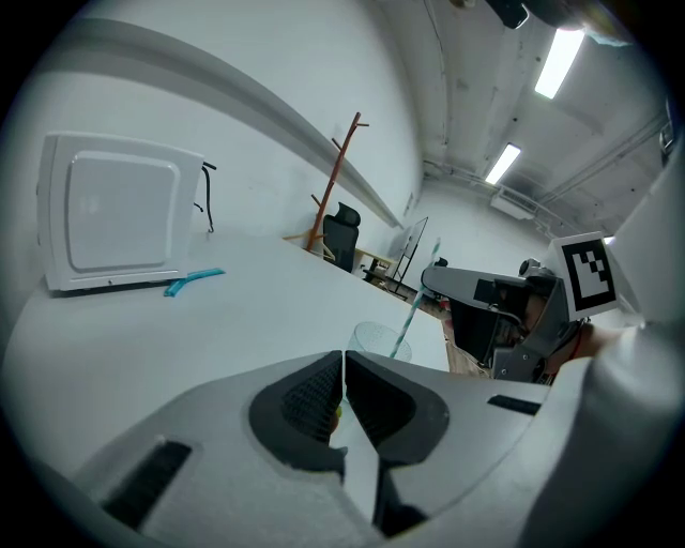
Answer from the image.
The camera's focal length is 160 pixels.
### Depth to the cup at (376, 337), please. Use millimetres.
approx. 213 mm

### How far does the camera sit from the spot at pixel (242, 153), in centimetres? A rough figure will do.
approx. 65 cm

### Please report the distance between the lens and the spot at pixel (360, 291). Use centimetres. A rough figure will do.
approx. 61 cm

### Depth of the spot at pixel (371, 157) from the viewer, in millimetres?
approx. 1397 mm

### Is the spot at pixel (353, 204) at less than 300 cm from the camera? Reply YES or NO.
YES

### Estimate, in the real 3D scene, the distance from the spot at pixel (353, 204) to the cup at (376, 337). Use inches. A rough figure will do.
approx. 73 in

